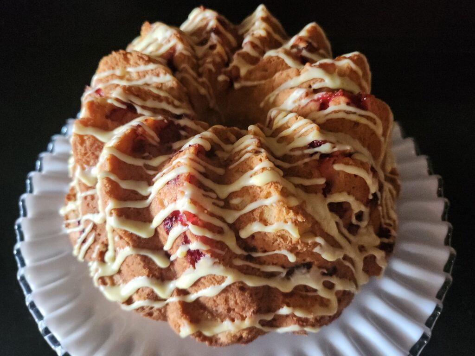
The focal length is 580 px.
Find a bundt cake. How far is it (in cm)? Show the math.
Pixel: (232, 178)
Edges: (78, 117), (394, 240)
Size in the image = √((394 − 78)² + (240 − 117)²) = 339 px
Real size ≈ 24.0 cm
Distance from the camera = focal length × real size / size in the image = 580 × 24.0 / 339 = 41.1 cm
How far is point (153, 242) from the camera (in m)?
0.406
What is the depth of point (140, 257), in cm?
40.5
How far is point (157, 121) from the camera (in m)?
0.414
